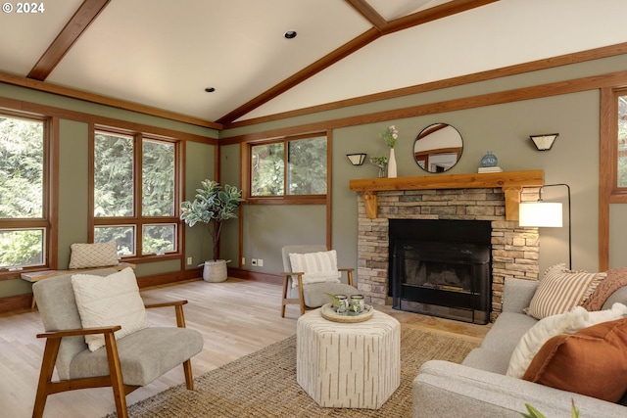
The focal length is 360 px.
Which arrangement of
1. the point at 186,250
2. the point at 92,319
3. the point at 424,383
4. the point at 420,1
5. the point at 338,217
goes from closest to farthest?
the point at 424,383 → the point at 92,319 → the point at 420,1 → the point at 338,217 → the point at 186,250

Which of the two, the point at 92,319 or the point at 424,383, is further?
the point at 92,319

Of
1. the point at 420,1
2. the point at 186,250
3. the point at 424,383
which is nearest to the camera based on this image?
the point at 424,383

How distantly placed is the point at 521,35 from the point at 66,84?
18.0 feet

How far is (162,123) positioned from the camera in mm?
5855

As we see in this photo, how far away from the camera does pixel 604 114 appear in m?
3.49

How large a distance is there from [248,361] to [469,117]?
11.6ft

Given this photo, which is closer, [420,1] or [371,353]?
[371,353]

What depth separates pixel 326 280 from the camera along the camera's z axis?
4059 mm

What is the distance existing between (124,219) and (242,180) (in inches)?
77.6

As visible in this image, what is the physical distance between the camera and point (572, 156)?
11.9 ft

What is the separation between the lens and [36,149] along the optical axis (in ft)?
15.2

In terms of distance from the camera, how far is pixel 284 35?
178 inches

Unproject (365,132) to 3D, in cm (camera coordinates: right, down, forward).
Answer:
(73, -106, 500)

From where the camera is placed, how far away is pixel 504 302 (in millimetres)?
2889

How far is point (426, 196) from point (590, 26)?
7.46 feet

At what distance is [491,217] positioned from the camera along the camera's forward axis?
398 cm

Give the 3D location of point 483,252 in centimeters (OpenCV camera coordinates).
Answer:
(188, 48, 400)

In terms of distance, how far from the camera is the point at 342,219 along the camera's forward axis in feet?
17.1

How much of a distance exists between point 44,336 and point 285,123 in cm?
454

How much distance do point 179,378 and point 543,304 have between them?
8.56ft

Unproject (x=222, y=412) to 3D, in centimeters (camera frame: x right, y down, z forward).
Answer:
(-54, 122, 217)

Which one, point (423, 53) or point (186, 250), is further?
point (186, 250)
